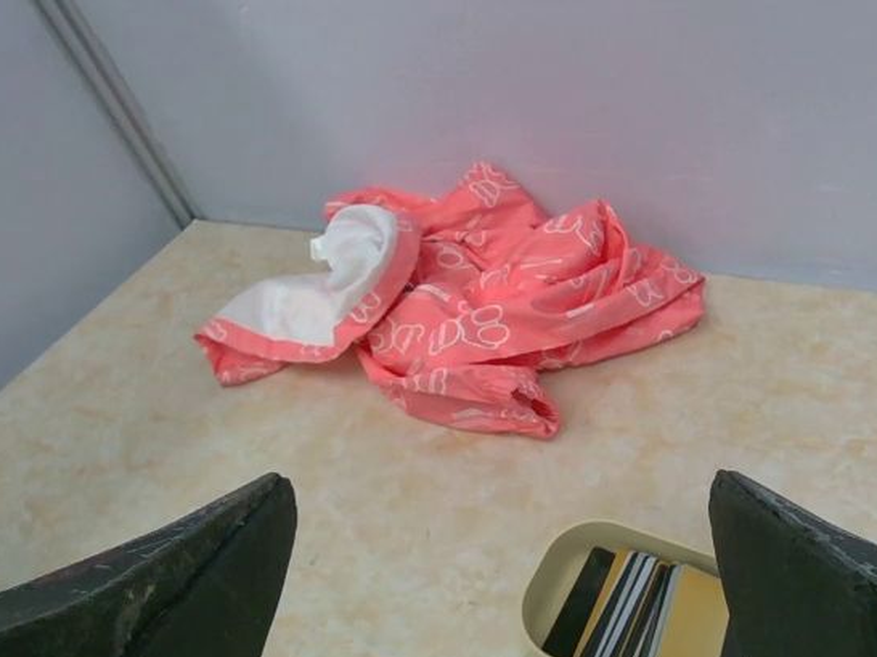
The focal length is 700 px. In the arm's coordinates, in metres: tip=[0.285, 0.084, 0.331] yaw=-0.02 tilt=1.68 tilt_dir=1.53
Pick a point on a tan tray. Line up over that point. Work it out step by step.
Tan tray: at (593, 534)
Where the gripper would land: below the picture
Gap right in the picture ≈ 0.005 m
Gap up in the picture ≈ 0.174 m
Picture right, in the arm's axes = (cos(yaw), sin(yaw)) = (cos(-0.02), sin(-0.02)) = (1.000, -0.020)
Picture up, in the arm's axes = (-sin(yaw), cos(yaw)) = (0.020, 1.000)
Move = gap right * picture right + gap up * picture up = 0.005 * (1.000, -0.020) + 0.174 * (0.020, 1.000) = (0.008, 0.174) m
Goal = tip + move = (0.285, 0.084) + (0.008, 0.174) = (0.293, 0.258) m
Distance to move = sqrt(0.008^2 + 0.174^2) = 0.174 m
Lined up before the move (within 0.02 m)? 0.174 >= 0.02, so no
